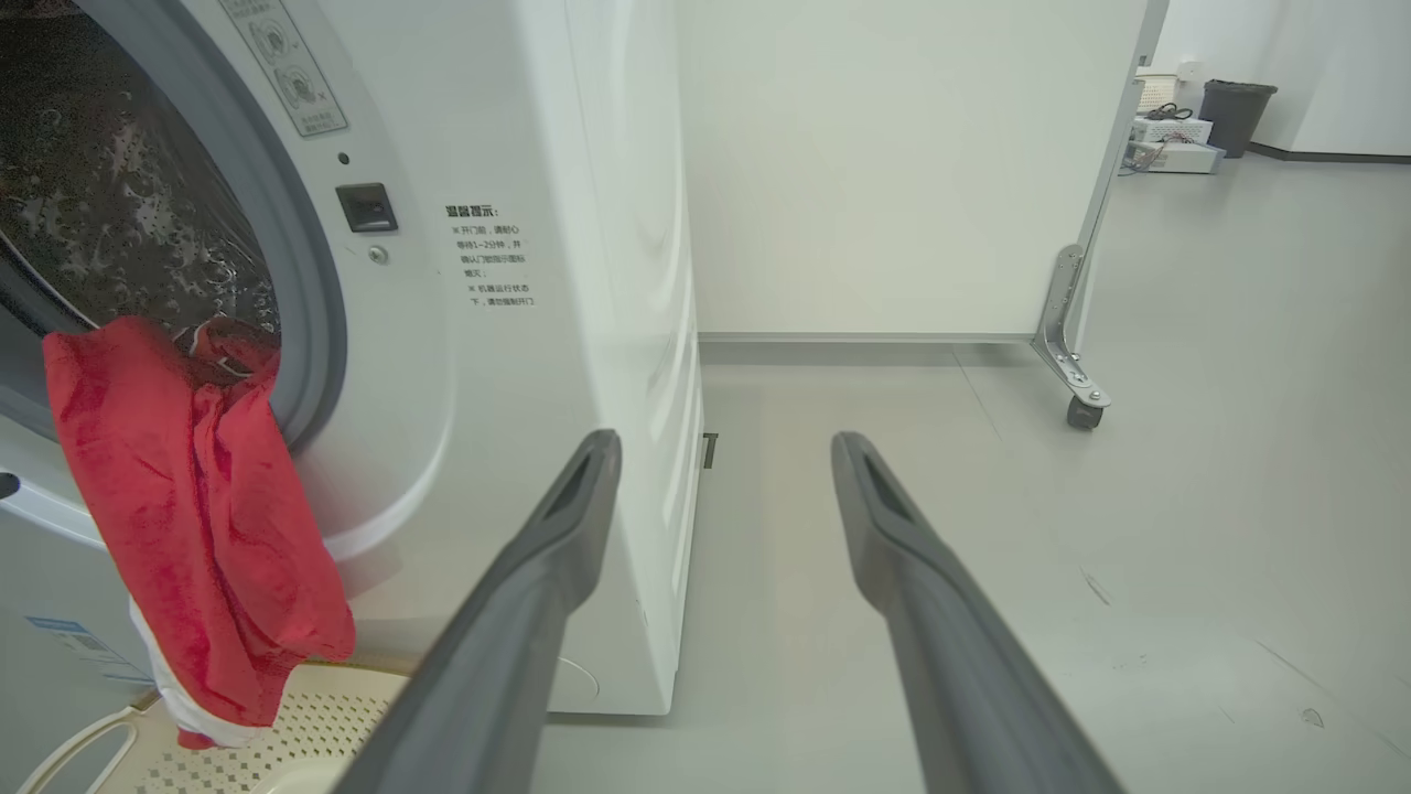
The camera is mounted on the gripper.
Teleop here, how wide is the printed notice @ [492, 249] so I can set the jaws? 1.3 in
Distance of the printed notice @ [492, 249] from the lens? 9.2 in
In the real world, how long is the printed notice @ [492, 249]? 1.8 in
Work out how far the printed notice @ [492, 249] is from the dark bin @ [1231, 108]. 172.2 in
